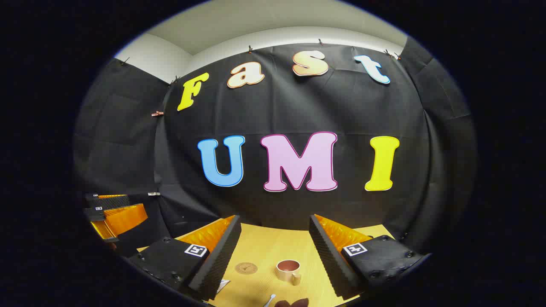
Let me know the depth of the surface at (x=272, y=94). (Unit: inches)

approx. 24.5 in

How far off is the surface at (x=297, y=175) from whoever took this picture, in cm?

approx. 60.7 cm

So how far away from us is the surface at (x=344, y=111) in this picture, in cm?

approx. 53.3 cm

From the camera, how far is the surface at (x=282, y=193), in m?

approx. 0.638 m

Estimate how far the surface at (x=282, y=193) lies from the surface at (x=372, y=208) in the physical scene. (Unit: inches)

approx. 19.0 in

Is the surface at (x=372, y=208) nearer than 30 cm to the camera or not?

no

